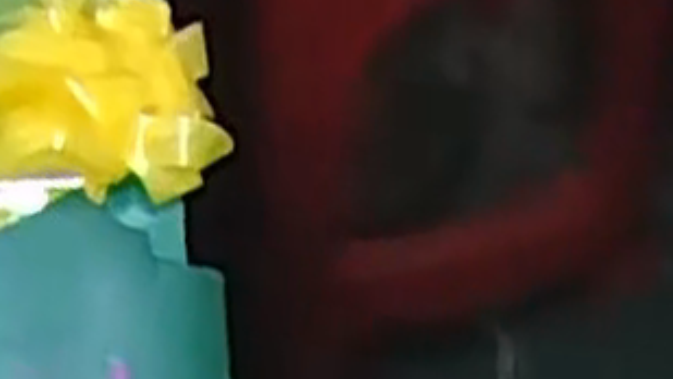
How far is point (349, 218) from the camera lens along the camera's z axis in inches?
60.50

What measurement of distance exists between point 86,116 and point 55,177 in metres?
0.019

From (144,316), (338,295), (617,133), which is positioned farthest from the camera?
(617,133)

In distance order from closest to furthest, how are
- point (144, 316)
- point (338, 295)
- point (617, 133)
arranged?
point (144, 316)
point (338, 295)
point (617, 133)

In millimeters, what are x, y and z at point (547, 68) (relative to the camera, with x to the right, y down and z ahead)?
(163, -93, 1325)

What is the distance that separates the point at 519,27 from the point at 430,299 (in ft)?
0.721

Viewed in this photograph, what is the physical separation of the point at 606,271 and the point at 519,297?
0.073 m

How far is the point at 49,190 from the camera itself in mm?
460

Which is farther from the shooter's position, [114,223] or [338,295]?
[338,295]

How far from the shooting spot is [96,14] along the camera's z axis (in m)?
0.502

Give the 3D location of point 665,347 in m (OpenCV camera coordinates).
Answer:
(0.248, 0.120, 1.296)

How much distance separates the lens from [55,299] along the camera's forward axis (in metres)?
0.433

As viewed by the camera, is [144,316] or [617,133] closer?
[144,316]

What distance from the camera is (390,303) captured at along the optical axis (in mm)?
1205

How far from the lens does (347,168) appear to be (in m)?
1.479

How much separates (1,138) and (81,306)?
2.40 inches

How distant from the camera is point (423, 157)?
57.17 inches

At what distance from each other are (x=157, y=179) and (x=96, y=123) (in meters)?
0.023

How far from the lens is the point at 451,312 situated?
1.220 metres

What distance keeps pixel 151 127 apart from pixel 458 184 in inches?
40.71

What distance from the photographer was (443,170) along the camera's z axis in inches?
57.62

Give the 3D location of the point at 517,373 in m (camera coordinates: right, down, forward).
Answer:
(0.133, 0.136, 1.252)
